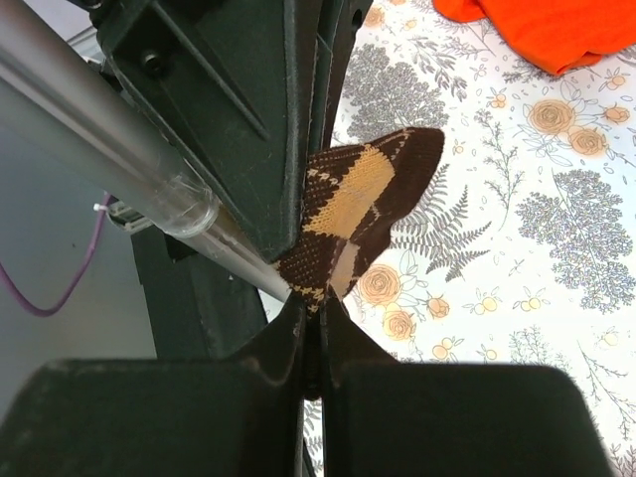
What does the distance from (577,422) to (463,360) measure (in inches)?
13.06

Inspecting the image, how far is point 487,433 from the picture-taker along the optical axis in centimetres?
3.0

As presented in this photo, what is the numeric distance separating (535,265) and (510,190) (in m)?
0.075

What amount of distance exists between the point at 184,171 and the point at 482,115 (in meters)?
0.364

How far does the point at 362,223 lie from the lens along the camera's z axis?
0.136 metres

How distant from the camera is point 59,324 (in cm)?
43.9

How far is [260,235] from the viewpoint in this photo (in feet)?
0.380

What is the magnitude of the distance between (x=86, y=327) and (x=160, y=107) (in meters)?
0.398

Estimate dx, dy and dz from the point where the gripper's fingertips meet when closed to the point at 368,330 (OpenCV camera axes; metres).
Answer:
(0.047, 0.062, 0.211)

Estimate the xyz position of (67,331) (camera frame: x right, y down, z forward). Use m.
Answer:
(-0.282, 0.099, 0.434)

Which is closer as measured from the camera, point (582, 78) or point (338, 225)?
point (338, 225)

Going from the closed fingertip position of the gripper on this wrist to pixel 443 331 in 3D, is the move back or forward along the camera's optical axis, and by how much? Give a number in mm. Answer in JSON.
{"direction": "forward", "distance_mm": 195}

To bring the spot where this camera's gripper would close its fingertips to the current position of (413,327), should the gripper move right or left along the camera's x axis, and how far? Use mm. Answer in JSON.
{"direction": "right", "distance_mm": 87}

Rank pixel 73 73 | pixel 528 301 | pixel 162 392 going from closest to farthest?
pixel 162 392 → pixel 73 73 → pixel 528 301

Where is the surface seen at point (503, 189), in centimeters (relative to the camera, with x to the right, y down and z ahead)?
(17.7, -5.1, 37.1)

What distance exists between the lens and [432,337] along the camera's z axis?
34.5 centimetres

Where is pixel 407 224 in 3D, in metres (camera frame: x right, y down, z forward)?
(0.088, -0.018, 0.382)

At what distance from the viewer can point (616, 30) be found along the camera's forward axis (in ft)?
1.261

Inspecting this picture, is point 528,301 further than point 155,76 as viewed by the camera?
Yes

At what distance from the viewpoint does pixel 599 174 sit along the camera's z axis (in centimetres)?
35.5

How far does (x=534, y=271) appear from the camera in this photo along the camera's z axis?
0.342m

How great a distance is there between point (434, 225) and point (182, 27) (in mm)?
308

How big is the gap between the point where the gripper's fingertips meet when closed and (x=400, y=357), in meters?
0.226

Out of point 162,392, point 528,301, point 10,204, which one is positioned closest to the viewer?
point 162,392

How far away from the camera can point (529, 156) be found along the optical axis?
375 mm

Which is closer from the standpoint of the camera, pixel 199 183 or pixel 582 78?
pixel 199 183

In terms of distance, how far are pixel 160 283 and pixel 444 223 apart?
0.999ft
